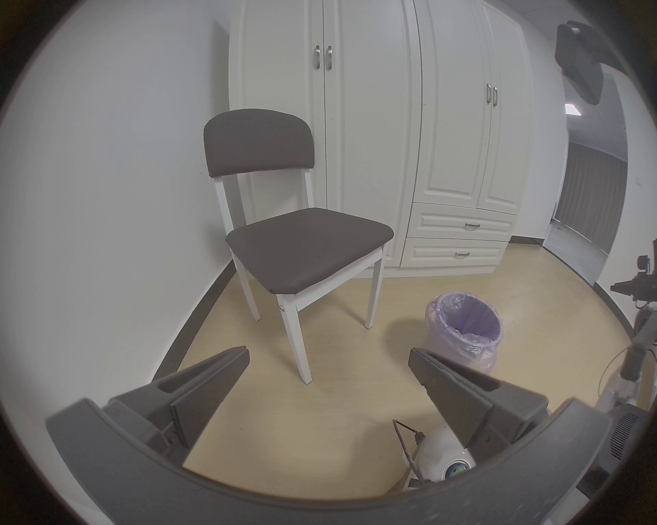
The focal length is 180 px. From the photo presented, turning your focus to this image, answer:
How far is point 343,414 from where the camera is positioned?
1.408 ft

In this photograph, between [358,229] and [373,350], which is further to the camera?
[373,350]

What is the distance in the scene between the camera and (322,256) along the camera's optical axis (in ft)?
1.157

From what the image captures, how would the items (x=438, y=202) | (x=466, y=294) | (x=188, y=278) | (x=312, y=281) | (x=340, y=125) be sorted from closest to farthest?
(x=312, y=281) → (x=466, y=294) → (x=340, y=125) → (x=188, y=278) → (x=438, y=202)

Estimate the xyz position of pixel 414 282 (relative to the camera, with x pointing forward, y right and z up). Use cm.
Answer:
(96.6, 50.8, -11.4)

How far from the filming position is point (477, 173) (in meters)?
0.654

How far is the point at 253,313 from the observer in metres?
0.726

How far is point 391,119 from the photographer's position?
0.566 meters

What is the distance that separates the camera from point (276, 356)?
60.5 cm

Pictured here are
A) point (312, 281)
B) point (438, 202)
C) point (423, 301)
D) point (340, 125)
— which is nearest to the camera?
point (312, 281)

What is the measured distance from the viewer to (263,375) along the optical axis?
537 mm

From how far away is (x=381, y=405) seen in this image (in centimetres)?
44.4

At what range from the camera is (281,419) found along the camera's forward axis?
0.412 meters

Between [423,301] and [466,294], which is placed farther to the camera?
[423,301]

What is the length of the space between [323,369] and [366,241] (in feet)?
1.526

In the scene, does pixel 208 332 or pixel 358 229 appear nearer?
pixel 358 229

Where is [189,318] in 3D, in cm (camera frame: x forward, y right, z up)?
(62.9, -59.8, -23.8)

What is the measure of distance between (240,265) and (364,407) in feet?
2.053

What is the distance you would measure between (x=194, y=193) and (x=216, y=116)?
0.447 m

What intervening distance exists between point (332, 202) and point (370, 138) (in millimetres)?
315

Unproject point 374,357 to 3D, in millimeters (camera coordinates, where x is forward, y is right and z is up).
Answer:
(597, 173, -350)

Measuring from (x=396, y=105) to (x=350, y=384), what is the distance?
1.056 m

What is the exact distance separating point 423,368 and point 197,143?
42.53 inches
